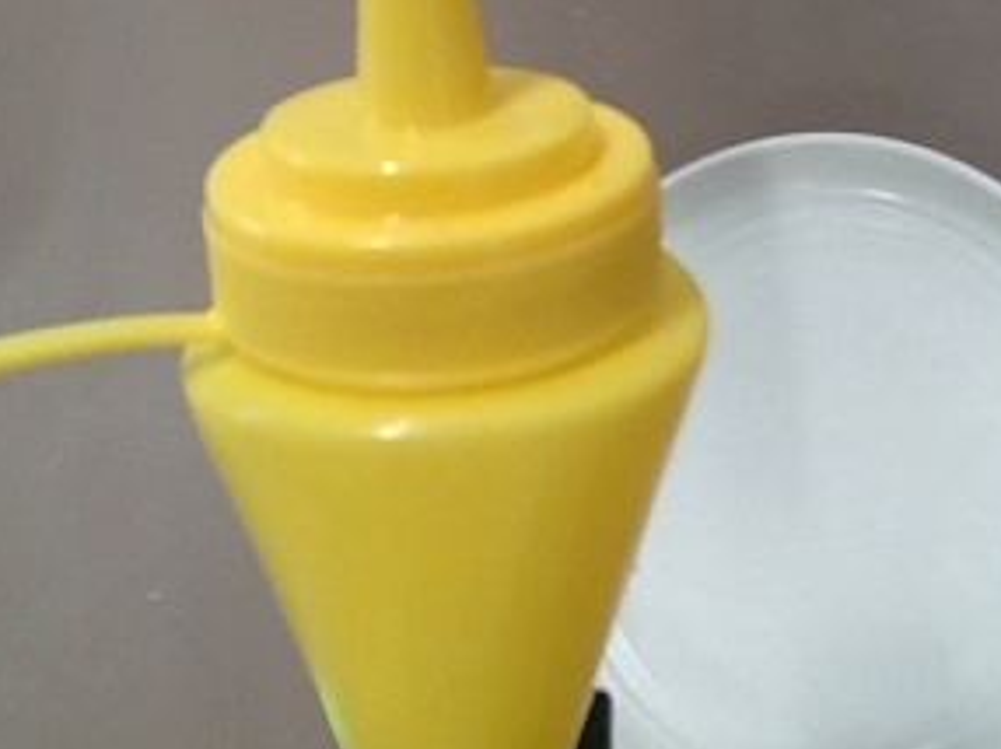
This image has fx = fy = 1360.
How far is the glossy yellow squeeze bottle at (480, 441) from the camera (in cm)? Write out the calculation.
Physical size ~ 3.7 cm
Endpoints: (187, 371), (653, 483)
Apparent size = sqrt((653 - 187)**2 + (483 - 371)**2) = 479 px
Distance = focal length * physical size / apparent size = 1360 * 3.7 / 479 = 10.5 cm
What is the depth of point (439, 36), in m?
0.100
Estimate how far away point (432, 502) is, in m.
0.099
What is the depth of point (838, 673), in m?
0.378
